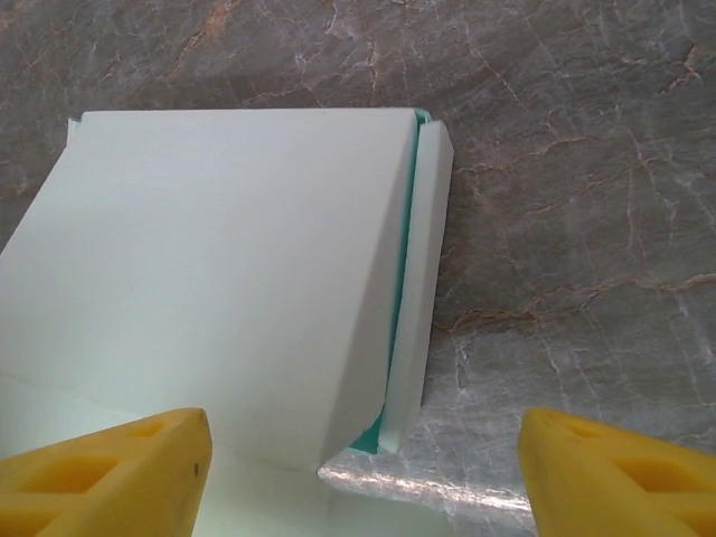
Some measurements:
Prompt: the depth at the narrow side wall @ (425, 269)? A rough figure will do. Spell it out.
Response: thirteen centimetres

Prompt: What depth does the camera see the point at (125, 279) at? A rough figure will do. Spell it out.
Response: thirteen centimetres

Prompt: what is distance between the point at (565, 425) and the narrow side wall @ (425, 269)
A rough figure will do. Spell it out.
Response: six centimetres

